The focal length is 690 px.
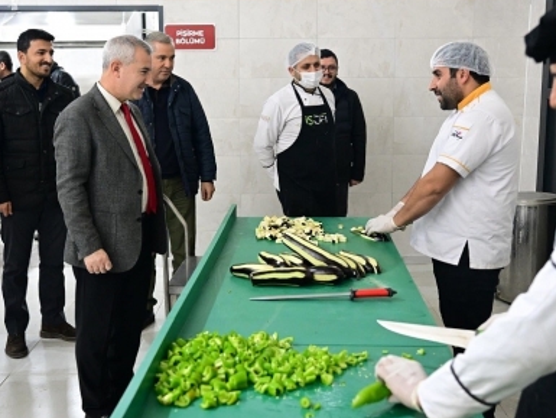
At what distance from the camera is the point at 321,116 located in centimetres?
420

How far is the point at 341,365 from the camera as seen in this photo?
1.79 metres

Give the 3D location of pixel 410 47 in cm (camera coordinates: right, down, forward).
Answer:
(102, -125, 526)

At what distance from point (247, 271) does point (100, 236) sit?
629mm

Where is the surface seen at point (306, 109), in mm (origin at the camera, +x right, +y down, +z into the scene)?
(176, -610, 4168)

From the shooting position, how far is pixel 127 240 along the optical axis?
2734mm

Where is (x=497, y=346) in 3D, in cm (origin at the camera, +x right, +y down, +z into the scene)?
(38, 24, 120)

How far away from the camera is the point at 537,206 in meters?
4.23

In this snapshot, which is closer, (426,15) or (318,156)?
(318,156)

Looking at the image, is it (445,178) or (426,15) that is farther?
(426,15)

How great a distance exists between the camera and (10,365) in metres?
3.73

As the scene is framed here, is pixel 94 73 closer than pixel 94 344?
No

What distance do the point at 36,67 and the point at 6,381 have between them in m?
1.65

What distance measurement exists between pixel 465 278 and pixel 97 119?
1.55 metres

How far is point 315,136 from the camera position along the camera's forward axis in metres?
4.19

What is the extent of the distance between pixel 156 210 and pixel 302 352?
1.29 metres

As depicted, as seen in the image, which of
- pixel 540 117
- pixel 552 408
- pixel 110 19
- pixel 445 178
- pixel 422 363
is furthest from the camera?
pixel 110 19

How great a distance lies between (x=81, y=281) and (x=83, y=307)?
105 mm

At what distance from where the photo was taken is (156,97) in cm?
418

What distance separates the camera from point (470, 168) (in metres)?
2.53

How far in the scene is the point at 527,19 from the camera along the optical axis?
490 centimetres

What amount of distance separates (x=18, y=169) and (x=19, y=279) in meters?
0.61

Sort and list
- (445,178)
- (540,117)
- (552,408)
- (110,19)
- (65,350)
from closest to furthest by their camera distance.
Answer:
(552,408) < (445,178) < (65,350) < (540,117) < (110,19)
